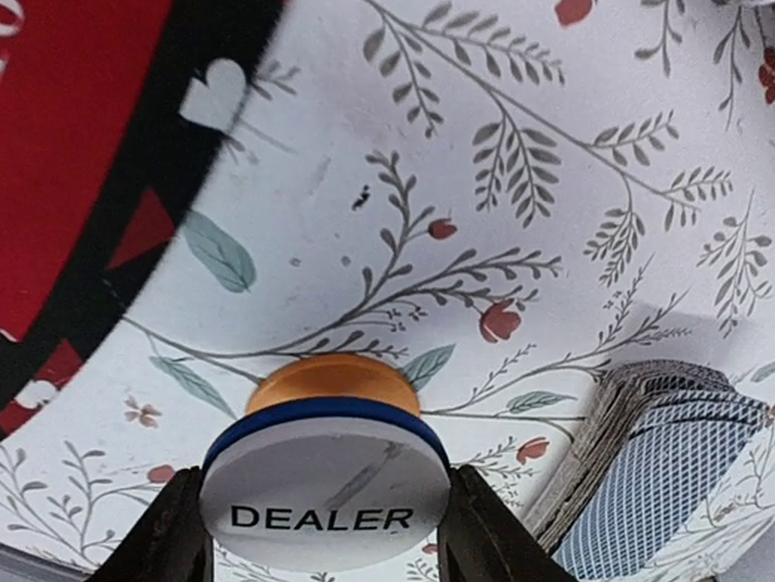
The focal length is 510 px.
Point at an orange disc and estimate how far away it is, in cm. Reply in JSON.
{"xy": [338, 374], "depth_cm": 12.2}
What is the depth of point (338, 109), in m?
0.103
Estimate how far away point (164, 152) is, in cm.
10.1
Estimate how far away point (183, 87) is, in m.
0.097
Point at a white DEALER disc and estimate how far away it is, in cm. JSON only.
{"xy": [332, 490], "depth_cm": 8.1}
